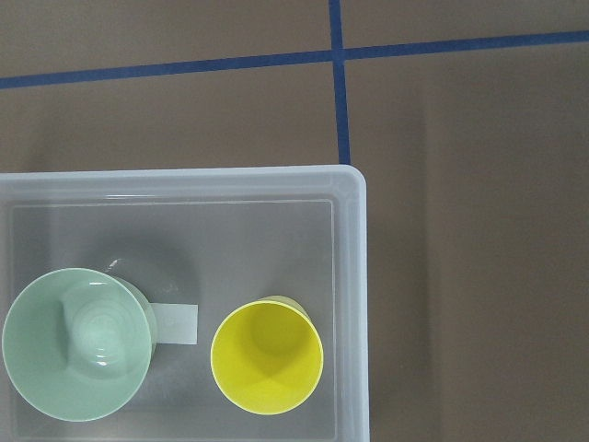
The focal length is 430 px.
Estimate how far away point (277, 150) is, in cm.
37.4
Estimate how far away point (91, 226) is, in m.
0.378
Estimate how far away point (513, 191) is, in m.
0.368
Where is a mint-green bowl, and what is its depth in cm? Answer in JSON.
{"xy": [77, 342], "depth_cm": 36.8}
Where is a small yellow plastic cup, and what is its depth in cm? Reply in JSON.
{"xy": [267, 357], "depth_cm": 35.6}
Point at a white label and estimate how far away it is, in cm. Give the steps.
Pixel: (174, 322)
Edge pixels: (174, 304), (174, 343)
Size in the image = 343 - 304 = 39 px
Real size: about 3.5 cm
Distance = focal length * real size / size in the image = 430 * 3.5 / 39 = 38.6 cm
